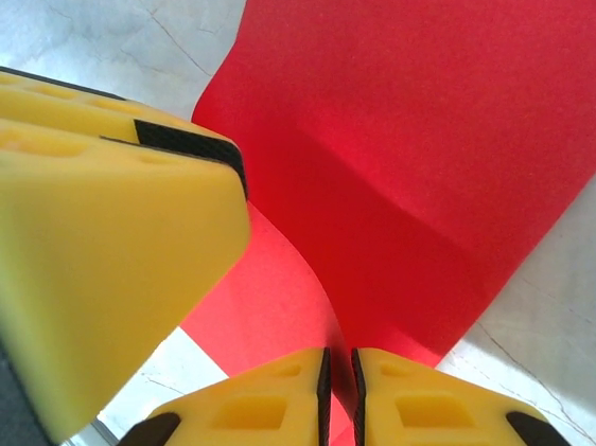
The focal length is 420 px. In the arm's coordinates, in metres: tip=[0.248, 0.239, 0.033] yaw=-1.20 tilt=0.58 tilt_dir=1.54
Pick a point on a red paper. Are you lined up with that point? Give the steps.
Red paper: pixel (422, 107)
Spot straight below the gripper: (383, 326)
Error right in the image ≈ 0.009 m
Error up in the image ≈ 0.057 m
Image right, in the arm's axes = (cos(yaw), sin(yaw)) = (cos(-1.20), sin(-1.20)) = (0.362, -0.932)
Image up, in the arm's axes = (-sin(yaw), cos(yaw)) = (0.932, 0.362)
Move = error right × image right + error up × image up = 0.009 × (0.362, -0.932) + 0.057 × (0.932, 0.362) = (0.056, 0.012) m
Goal = tip + move = (0.248, 0.239) + (0.056, 0.012) = (0.304, 0.251) m
Distance to move = √(0.056² + 0.012²) = 0.057 m
Lined up (within 0.02 m)? 0.057 ≥ 0.02, so no
